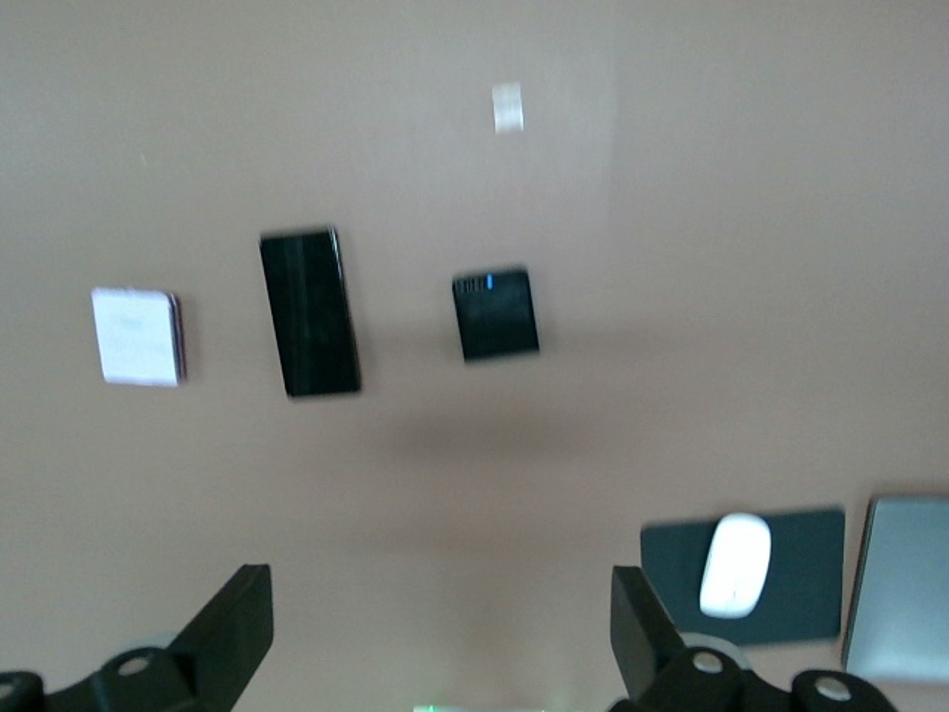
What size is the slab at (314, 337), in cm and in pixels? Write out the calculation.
Actual span ≈ 15.5 cm
Endpoints: (296, 232), (325, 395)
Span in pixels = sqrt((325 - 296)^2 + (395 - 232)^2) = 166 px
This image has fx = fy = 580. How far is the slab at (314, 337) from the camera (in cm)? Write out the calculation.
Depth = focal length * actual span / span in pixels = 580 * 15.5 / 166 = 54.2 cm
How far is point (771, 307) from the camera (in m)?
0.524
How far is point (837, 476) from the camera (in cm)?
57.1
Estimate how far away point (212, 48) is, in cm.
47.4
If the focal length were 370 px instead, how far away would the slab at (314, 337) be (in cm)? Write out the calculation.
Depth = focal length * actual span / span in pixels = 370 * 15.5 / 166 = 34.5 cm
